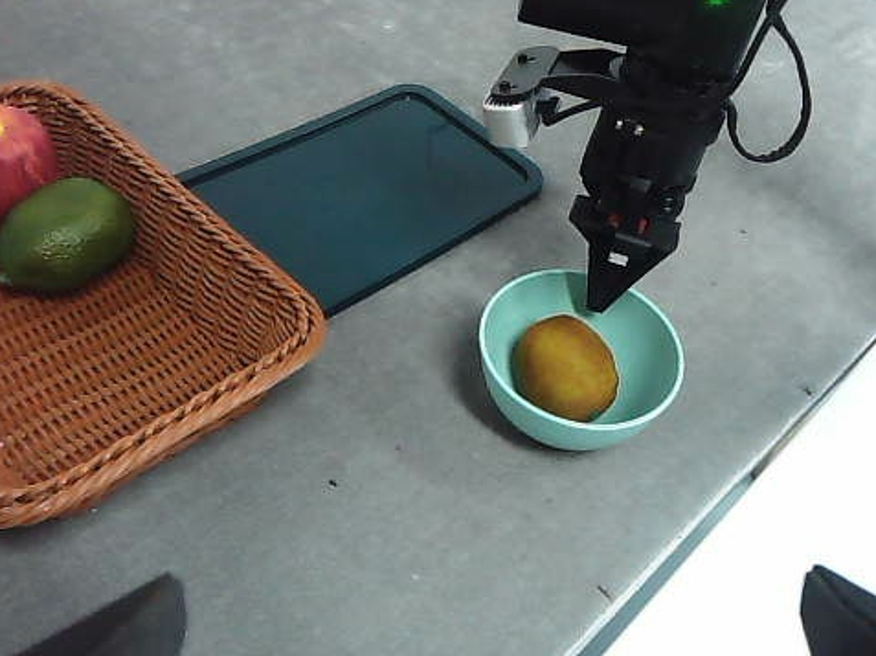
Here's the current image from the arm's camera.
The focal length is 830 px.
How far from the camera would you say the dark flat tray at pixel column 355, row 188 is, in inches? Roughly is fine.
24 inches.
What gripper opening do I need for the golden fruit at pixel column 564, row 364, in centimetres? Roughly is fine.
7 centimetres.
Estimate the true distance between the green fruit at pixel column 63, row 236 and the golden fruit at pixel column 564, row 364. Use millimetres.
289 millimetres.
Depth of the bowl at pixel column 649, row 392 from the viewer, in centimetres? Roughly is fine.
49 centimetres.
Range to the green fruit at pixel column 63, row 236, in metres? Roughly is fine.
0.46 metres.
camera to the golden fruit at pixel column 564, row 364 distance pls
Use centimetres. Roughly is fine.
48 centimetres.
